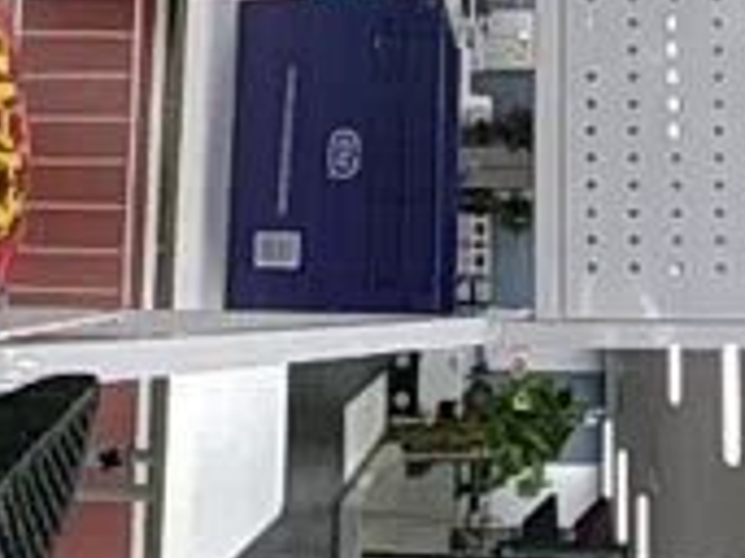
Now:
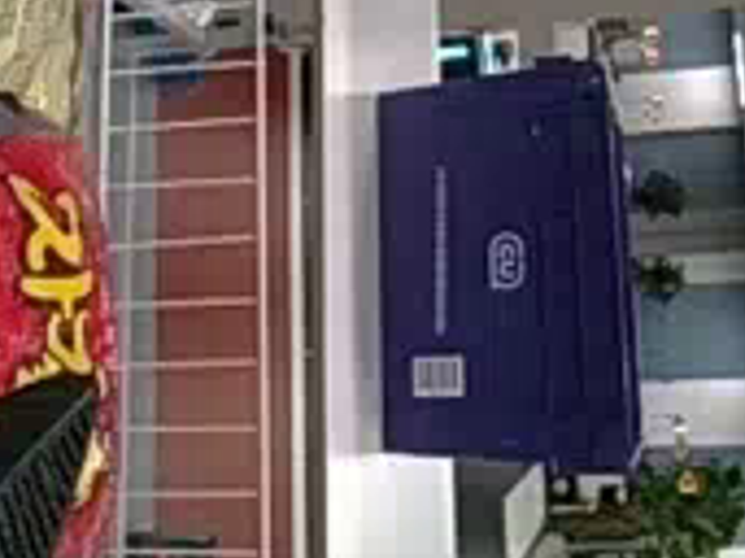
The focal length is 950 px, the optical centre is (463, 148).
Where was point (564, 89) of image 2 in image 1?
[404, 7]
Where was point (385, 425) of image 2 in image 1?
[227, 288]
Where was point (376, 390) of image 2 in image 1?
[221, 259]
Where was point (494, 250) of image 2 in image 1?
[333, 143]
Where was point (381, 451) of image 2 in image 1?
[222, 308]
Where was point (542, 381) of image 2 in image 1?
[367, 258]
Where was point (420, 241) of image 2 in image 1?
[269, 133]
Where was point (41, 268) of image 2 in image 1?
out of view
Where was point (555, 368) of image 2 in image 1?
[378, 247]
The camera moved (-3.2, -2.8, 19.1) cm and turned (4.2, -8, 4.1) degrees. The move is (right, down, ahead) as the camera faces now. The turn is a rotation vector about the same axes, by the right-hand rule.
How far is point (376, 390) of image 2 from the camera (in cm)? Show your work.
Same point in image 1: (221, 259)
Lens distortion: small
Corrected for the turn = (221, 259) rotated by (-4.2, 8, -4.1) degrees = (367, 339)
Disparity in y = 339 - 390 = -51 px
Pixels from centre = 339 - 148 = 191 px
Depth = (focal length × move down - pixels from centre × move ahead) / disparity = (950 × (-2.8) - 191 × 19.1) / (-51) = (-2660 - 3648.1) / (-51) = -6308.1 / (-51) = 123.7 cm
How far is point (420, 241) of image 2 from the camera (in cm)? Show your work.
Same point in image 1: (269, 133)
Lens distortion: small
Corrected for the turn = (269, 133) rotated by (-4.2, 8, -4.1) degrees = (406, 211)
Disparity in y = 211 - 241 = -30 px
Pixels from centre = 211 - 148 = 63 px
Depth = (focal length × move down - pixels from centre × move ahead) / disparity = (950 × (-2.8) - 63 × 19.1) / (-30) = (-2660 - 1203.3) / (-30) = -3863.3 / (-30) = 128.8 cm
